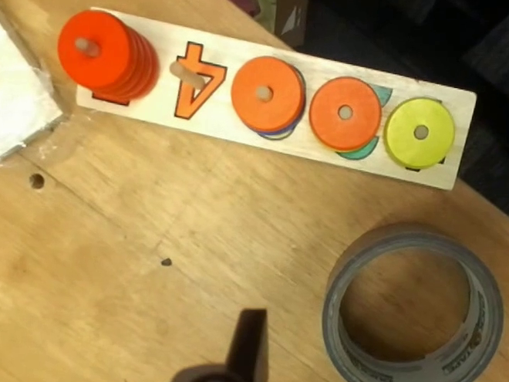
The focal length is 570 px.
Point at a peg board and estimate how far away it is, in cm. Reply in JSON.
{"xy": [227, 52], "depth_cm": 30.6}
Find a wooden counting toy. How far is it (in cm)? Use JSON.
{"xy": [358, 118], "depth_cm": 28.7}
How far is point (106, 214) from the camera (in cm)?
33.7
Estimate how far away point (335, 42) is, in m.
1.137
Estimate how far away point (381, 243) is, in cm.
28.1
